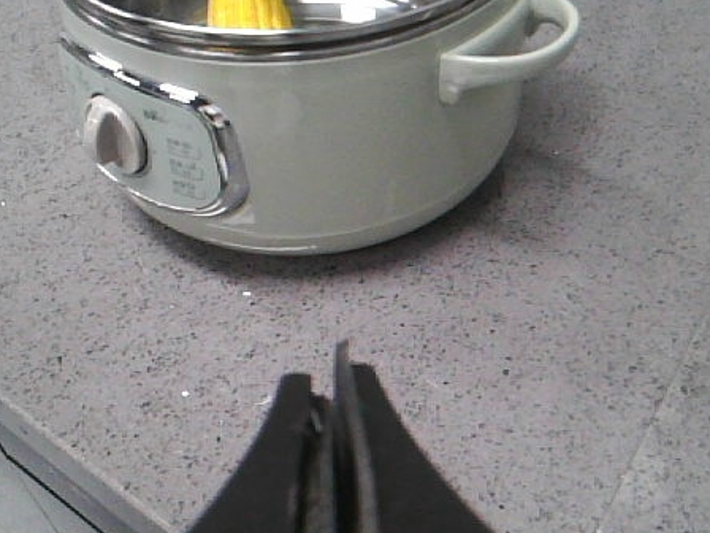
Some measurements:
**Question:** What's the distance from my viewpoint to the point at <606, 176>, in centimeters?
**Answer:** 45.2 cm.

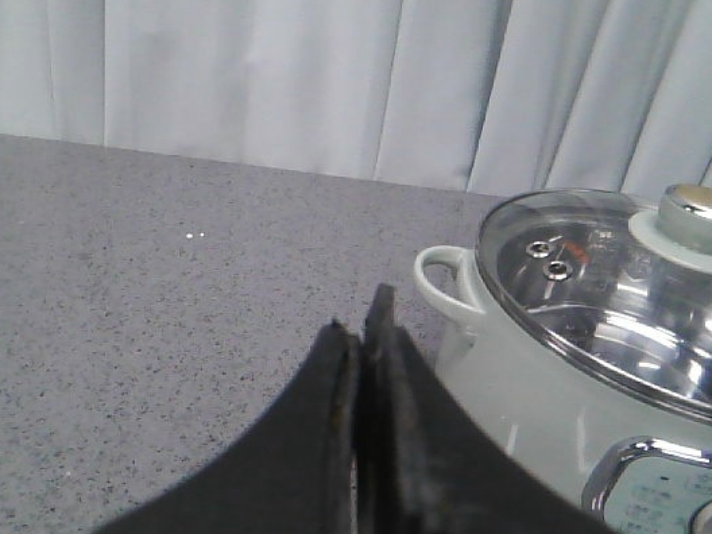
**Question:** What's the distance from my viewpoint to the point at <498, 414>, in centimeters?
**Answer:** 36.7 cm.

